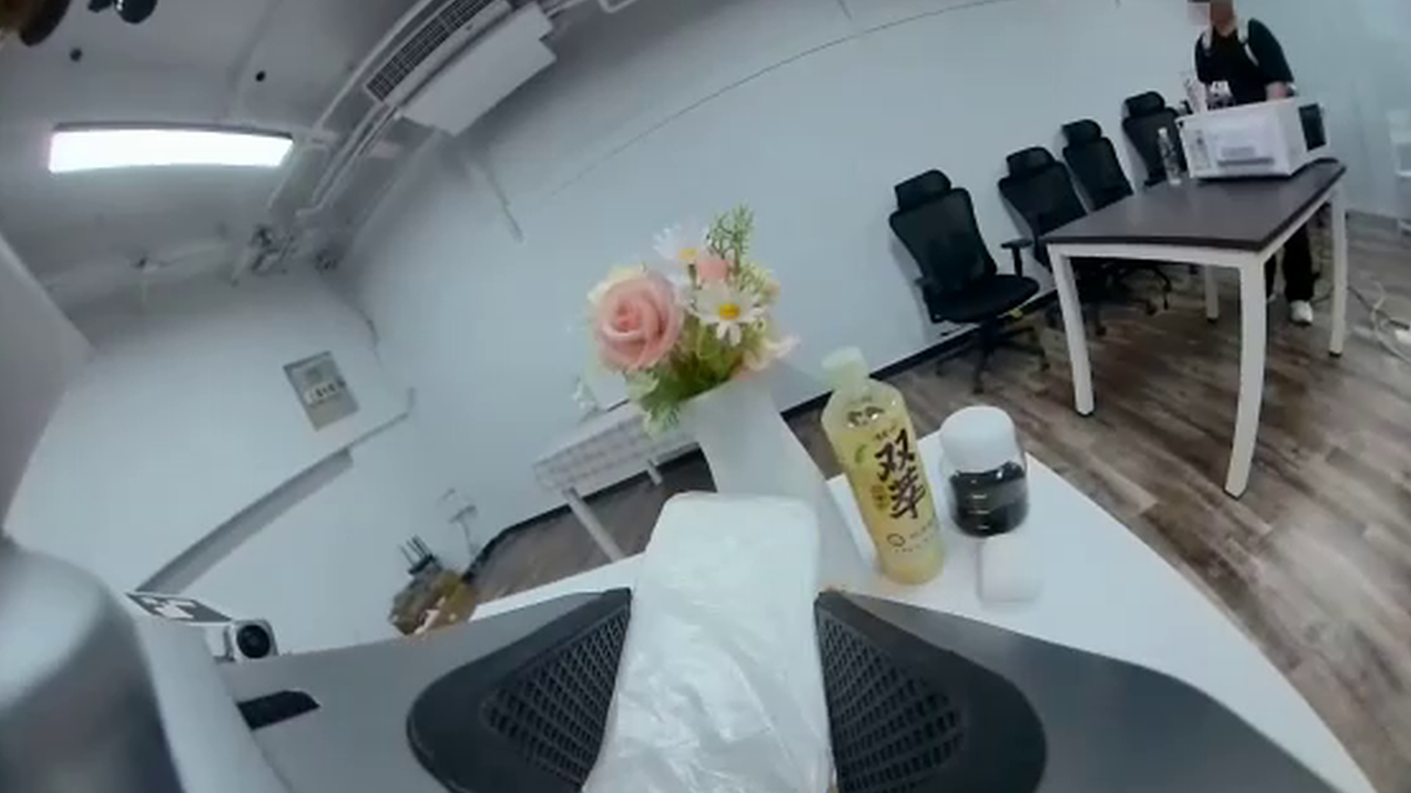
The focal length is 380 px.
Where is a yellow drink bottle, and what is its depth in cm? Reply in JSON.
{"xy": [868, 425], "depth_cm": 24.9}
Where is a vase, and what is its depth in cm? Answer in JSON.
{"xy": [751, 448], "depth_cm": 26.5}
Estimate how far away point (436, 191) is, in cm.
219.6
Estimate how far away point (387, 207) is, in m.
2.233
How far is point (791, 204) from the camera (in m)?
2.138
